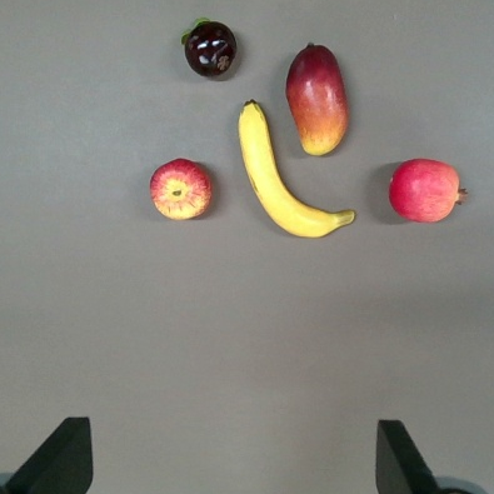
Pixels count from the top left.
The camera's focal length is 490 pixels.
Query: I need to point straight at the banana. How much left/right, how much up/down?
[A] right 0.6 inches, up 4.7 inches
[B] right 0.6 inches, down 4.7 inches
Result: [A] right 0.6 inches, up 4.7 inches
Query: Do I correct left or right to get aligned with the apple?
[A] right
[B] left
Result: [B] left
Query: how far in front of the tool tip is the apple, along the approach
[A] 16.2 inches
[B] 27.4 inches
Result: [A] 16.2 inches
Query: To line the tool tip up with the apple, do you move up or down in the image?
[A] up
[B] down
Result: [A] up
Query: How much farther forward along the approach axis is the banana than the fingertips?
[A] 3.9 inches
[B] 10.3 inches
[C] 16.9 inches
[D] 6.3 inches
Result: [C] 16.9 inches
